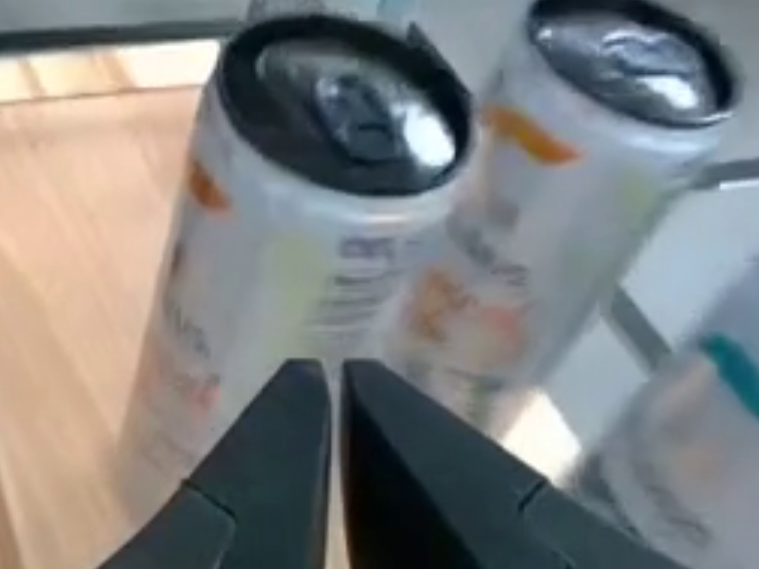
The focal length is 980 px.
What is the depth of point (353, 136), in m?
0.195
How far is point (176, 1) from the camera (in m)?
2.208
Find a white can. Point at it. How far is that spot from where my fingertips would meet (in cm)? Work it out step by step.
Where the fingertips would meet: at (350, 407), depth ~ 10.9 cm
White can: at (332, 115), depth ~ 19.7 cm
Ahead = object depth - fingertip depth = 19.7 - 10.9 = 8.8 cm
Right of the fingertips ~ 0.5 cm
Down from the fingertips ~ -4.3 cm
Straight-line distance = sqrt(ahead**2 + right**2 + down**2) = sqrt(8.8**2 + 0.5**2 + (-4.3)**2) = 9.8 cm
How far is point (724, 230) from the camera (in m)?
2.067
